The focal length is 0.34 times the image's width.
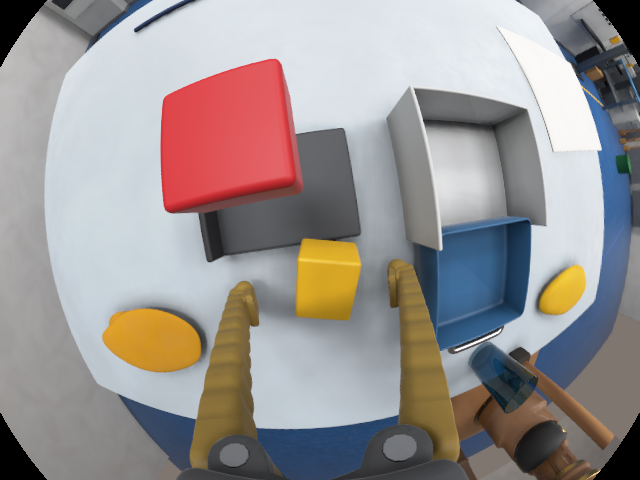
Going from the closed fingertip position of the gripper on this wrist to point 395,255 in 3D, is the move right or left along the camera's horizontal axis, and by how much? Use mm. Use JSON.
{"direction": "right", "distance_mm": 87}

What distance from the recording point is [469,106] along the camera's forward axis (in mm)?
173

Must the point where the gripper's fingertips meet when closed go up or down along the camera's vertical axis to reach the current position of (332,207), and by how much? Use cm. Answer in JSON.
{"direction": "up", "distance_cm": 8.5}

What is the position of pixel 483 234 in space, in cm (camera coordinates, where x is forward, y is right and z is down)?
(22.9, 21.2, -0.7)

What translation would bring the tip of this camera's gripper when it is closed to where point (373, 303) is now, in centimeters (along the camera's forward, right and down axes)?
(2.7, 6.4, 2.6)

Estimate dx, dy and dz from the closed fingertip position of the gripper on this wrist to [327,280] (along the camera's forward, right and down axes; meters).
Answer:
(-0.036, 0.005, -0.016)

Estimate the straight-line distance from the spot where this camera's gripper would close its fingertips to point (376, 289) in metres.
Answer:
0.071

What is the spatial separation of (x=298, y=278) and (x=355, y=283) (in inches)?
2.02

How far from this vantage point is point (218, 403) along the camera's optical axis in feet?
0.203

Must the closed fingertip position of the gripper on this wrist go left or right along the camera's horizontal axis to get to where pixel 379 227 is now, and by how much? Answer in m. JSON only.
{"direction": "right", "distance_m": 0.066}

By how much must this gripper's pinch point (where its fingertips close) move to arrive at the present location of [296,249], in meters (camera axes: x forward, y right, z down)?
(0.019, -0.028, -0.041)

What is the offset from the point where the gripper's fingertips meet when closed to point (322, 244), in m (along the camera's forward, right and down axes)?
(-0.015, 0.001, -0.048)

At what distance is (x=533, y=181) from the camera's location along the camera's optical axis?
6.83 inches

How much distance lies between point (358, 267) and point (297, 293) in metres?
0.062

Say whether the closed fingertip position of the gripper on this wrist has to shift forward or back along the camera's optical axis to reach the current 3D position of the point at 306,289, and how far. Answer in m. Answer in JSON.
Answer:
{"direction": "back", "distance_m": 0.032}

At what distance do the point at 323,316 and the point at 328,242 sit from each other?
0.075 m

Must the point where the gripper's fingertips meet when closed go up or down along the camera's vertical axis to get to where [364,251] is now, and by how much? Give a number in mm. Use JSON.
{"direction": "up", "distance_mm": 39}

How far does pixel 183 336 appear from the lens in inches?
9.43

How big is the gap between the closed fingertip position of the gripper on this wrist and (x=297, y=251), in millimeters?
51

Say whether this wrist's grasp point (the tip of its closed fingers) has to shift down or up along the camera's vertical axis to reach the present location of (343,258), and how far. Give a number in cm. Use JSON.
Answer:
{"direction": "up", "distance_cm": 3.6}
